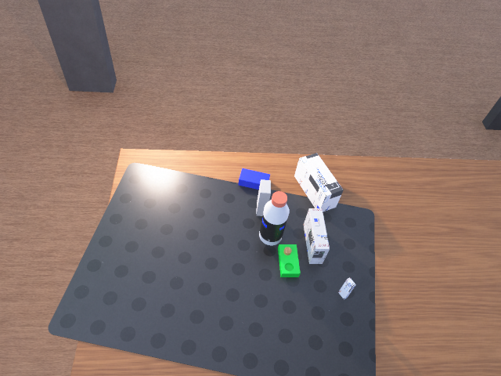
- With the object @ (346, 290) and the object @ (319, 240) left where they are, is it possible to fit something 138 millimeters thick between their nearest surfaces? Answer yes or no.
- No
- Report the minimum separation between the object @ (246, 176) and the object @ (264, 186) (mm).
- Approximately 36 millimeters
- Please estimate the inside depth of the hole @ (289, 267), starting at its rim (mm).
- Approximately 7 millimeters
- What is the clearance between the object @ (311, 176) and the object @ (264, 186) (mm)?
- Approximately 102 millimeters
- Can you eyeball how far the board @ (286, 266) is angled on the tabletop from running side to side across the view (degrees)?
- Approximately 87 degrees
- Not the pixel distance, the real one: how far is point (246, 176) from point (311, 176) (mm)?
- Approximately 154 millimeters
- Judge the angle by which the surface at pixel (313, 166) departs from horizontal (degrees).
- Approximately 0 degrees
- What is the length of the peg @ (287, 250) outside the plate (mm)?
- Approximately 9 millimeters
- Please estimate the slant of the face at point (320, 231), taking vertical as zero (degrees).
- Approximately 90 degrees
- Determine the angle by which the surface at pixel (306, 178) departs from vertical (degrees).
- Approximately 0 degrees
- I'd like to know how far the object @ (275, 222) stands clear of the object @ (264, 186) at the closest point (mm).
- Approximately 24 millimeters
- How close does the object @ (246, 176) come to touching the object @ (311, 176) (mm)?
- Approximately 65 millimeters
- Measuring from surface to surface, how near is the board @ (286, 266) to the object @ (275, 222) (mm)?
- Approximately 9 millimeters
